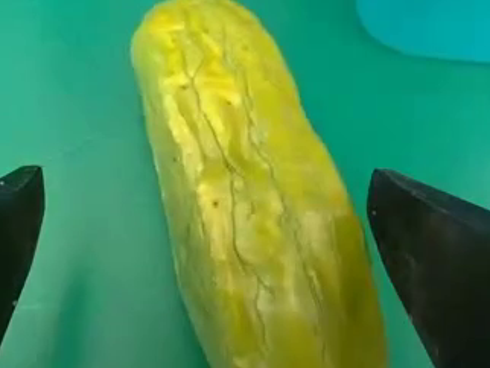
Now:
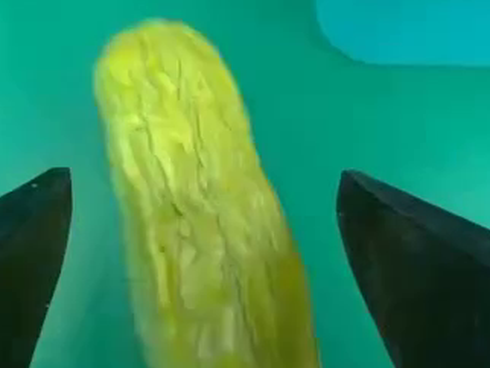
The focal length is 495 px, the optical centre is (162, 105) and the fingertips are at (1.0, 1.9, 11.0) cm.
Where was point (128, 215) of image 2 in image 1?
[176, 173]
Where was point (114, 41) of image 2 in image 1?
[155, 10]
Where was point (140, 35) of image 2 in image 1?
[182, 3]
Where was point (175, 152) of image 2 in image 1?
[224, 109]
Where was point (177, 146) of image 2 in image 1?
[225, 104]
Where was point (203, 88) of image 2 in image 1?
[248, 50]
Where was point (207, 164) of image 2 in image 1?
[257, 122]
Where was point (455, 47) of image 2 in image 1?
out of view
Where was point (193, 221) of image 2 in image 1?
[246, 176]
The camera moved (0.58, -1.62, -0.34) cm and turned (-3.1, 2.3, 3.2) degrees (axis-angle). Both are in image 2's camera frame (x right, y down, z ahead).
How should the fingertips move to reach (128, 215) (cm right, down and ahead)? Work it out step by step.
In image 1: (176, 173)
Lens distortion: small
With the camera's turn undone = (176, 173) rotated by (3.1, -2.3, -3.2) degrees = (159, 146)
Parallax in y = 146 - 215 = -69 px
Pixels from centre = 146 - 105 = 41 px
Depth = (focal length * move down - pixels from centre * move ahead) / parallax = (495 * (-1.62) - 41 * (-0.34)) / (-69) = (-801.9 - (-13.94)) / (-69) = -787.96 / (-69) = 11.4 cm
Right of the camera = (x - centre x) * depth / focal length = (128 - 162) * 11.4 / 495 = -0.8 cm
Down from the camera = (y - centre y) * depth / focal length = (215 - 105) * 11.4 / 495 = 2.5 cm
From the fingertips = (right, down, depth) - fingertips = (-0.8, 2.5, 11.4) - (1.0, 1.9, 11.0) = (-1.8, 0.6, 0.4) cm
If I closed now, would that point be between the fingertips? yes
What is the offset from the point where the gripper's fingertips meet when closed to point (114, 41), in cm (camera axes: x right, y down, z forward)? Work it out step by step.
In image 1: (155, 10)
Lens distortion: small
With the camera's turn undone = (155, 10) rotated by (3.1, -2.3, -3.2) degrees = (129, -17)
Parallax in y = -17 - 41 = -58 px
Pixels from centre = -17 - 105 = -122 px
Depth = (focal length * move down - pixels from centre * move ahead) / parallax = (495 * (-1.62) - (-122) * (-0.34)) / (-58) = (-801.9 - 41.48) / (-58) = -843.38 / (-58) = 14.5 cm
Right of the camera = (x - centre x) * depth / focal length = (114 - 162) * 14.5 / 495 = -1.4 cm
Down from the camera = (y - centre y) * depth / focal length = (41 - 105) * 14.5 / 495 = -1.9 cm
From the fingertips = (right, down, depth) - fingertips = (-1.4, -1.9, 14.5) - (1.0, 1.9, 11.0) = (-2.4, -3.8, 3.5) cm
If I closed now, would that point be between the fingertips? no
